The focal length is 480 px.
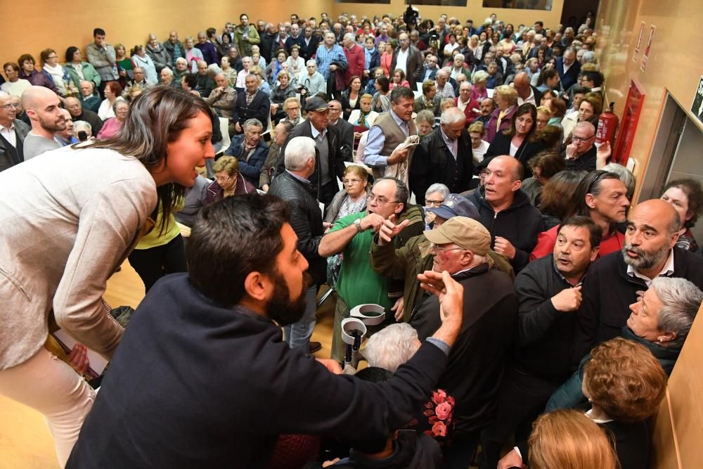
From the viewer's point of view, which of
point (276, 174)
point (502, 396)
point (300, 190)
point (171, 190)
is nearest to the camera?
point (171, 190)

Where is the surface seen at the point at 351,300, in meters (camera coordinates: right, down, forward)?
(0.00, 0.37, 2.72)

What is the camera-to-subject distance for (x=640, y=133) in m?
4.11

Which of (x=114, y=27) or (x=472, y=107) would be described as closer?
(x=472, y=107)

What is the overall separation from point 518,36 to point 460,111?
1241cm

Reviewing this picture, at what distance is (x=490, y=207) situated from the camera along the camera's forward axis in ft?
10.1

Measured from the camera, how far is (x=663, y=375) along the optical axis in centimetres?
150

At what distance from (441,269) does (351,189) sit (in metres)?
1.50

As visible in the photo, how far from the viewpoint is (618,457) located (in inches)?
60.3

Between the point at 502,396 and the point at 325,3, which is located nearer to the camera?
the point at 502,396

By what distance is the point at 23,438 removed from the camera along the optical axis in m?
2.61

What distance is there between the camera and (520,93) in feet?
20.9

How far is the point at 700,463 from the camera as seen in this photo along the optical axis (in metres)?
1.24

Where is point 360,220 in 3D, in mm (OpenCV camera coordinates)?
(46, -73, 2514)

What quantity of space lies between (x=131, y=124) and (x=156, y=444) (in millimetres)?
949

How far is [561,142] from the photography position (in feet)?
16.1

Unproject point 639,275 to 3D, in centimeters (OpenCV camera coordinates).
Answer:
(124, 18, 208)

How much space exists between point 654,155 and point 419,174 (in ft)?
6.01

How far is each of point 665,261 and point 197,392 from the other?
205 centimetres

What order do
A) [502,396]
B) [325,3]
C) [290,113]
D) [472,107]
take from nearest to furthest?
[502,396]
[290,113]
[472,107]
[325,3]

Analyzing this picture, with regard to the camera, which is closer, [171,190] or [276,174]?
[171,190]

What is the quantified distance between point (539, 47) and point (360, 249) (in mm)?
10950

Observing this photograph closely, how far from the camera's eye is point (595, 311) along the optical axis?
2152 millimetres
